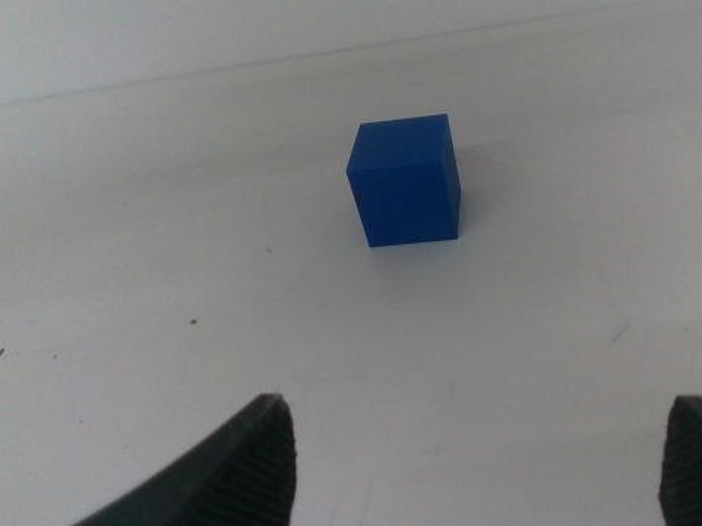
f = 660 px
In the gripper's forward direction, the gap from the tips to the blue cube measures 23 centimeters.
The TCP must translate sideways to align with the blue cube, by 3 centimeters to the left.
